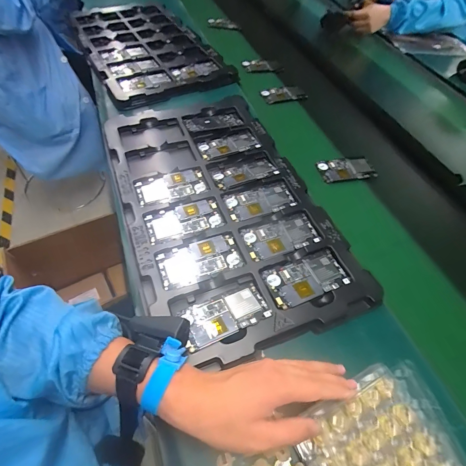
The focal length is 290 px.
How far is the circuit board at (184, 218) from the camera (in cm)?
50.2
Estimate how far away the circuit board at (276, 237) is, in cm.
49.4
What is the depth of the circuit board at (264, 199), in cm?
54.0
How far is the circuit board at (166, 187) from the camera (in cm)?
54.8
